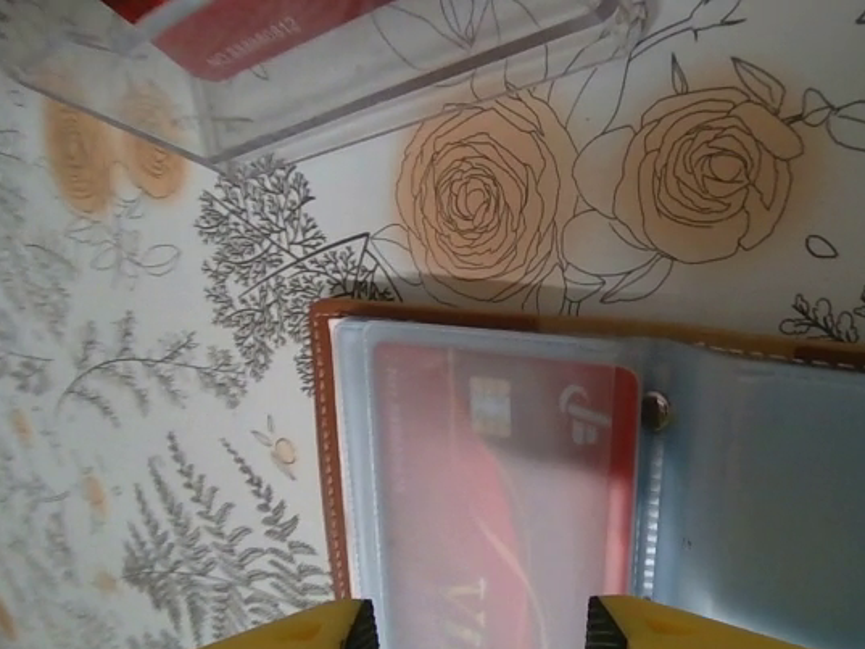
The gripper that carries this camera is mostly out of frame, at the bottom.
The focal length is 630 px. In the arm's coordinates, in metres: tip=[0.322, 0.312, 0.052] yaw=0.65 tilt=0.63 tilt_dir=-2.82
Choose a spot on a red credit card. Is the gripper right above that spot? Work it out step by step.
Red credit card: at (508, 451)
Going straight down, the gripper lands at: (565, 549)
Offset right in the image: about -0.012 m
Offset up in the image: about 0.018 m
Image right, in the arm's axes = (cos(yaw), sin(yaw)) = (cos(0.65), sin(0.65)) = (0.796, 0.605)
Image up, in the arm's axes = (-sin(yaw), cos(yaw)) = (-0.605, 0.796)
Move = offset right * image right + offset up * image up = -0.012 * (0.796, 0.605) + 0.018 * (-0.605, 0.796) = (-0.020, 0.007) m
New position = tip + move = (0.322, 0.312) + (-0.020, 0.007) = (0.302, 0.319) m
Distance to move = sqrt((-0.020)^2 + 0.007^2) = 0.021 m
Lined up (within 0.02 m)? 0.021 >= 0.02, so no
